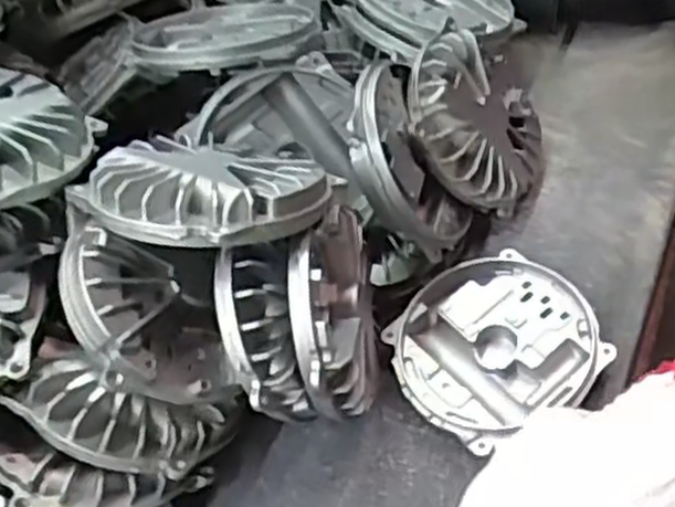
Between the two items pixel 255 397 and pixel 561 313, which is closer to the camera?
pixel 255 397

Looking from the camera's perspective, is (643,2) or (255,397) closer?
(255,397)

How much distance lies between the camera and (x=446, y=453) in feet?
1.47

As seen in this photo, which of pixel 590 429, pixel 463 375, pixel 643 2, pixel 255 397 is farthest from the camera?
pixel 643 2

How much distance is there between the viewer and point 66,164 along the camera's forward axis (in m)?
0.42

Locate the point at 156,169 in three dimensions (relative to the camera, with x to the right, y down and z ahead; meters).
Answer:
(-0.080, -0.038, 0.402)

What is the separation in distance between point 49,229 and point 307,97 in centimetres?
15.5

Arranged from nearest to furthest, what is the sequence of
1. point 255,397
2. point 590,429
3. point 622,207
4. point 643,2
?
point 590,429, point 255,397, point 622,207, point 643,2

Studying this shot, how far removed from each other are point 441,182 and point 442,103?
46mm

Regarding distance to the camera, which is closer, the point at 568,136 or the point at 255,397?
the point at 255,397

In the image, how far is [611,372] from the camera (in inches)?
17.60

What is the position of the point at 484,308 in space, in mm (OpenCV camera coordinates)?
(83, 31, 474)

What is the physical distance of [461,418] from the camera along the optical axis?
43.5 centimetres

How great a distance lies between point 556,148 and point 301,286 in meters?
0.24

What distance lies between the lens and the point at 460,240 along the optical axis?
0.50 metres

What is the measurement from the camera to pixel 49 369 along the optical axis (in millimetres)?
434

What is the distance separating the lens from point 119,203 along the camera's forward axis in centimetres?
38.5

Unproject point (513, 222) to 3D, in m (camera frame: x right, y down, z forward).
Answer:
(0.110, -0.019, 0.522)

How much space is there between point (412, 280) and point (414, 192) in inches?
2.29

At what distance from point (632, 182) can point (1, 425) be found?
1.242 ft

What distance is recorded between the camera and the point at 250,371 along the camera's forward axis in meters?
0.40

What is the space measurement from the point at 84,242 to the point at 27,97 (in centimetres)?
8.9

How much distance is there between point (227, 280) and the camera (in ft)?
1.32
